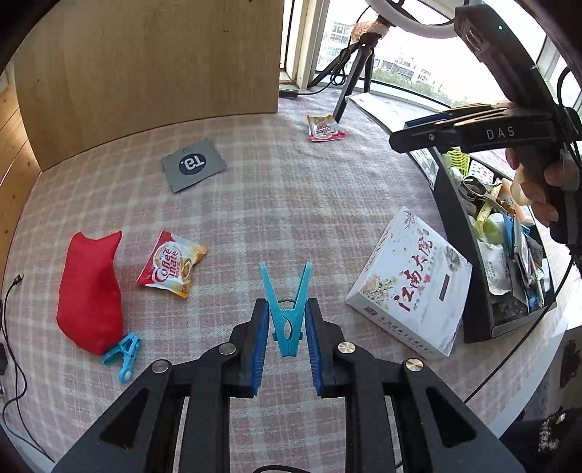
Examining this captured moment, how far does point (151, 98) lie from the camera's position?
0.813 feet

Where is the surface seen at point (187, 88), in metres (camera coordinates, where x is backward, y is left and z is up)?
(-0.256, 0.154, 0.244)

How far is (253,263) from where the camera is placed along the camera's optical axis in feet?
0.69

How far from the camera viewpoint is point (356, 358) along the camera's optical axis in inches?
2.79

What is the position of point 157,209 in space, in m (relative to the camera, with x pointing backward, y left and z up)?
(-0.226, 0.151, 0.043)

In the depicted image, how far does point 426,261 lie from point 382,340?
0.09 metres

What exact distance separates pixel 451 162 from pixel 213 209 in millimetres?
374

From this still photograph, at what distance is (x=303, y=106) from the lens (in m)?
0.35

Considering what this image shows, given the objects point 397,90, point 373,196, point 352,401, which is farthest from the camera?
point 397,90

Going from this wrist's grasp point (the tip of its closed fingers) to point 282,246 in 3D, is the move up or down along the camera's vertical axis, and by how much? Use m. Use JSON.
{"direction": "up", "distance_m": 0.035}

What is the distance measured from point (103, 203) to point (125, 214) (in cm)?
5.5

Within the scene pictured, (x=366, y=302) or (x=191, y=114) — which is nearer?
(x=366, y=302)

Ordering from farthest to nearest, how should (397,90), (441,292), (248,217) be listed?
(397,90) > (248,217) > (441,292)

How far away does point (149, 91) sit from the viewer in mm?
236

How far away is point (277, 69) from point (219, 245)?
0.28 meters

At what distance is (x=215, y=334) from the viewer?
0.18 meters

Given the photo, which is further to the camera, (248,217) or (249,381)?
(248,217)

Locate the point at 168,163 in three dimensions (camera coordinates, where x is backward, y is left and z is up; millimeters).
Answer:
(-253, 158, 111)

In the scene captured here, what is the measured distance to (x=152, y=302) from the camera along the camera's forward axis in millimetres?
182

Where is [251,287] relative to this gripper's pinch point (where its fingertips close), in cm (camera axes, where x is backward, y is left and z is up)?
(-7.1, 3.3, -0.2)

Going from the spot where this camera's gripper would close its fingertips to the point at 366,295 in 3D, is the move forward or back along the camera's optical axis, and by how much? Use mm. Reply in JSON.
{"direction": "forward", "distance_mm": 41}

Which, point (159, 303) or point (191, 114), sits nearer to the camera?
point (159, 303)

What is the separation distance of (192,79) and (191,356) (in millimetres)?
364

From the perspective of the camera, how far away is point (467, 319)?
0.642ft

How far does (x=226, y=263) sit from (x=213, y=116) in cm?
26.0

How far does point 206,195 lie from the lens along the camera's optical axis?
23.9 cm

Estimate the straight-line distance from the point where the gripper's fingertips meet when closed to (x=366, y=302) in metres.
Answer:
0.08
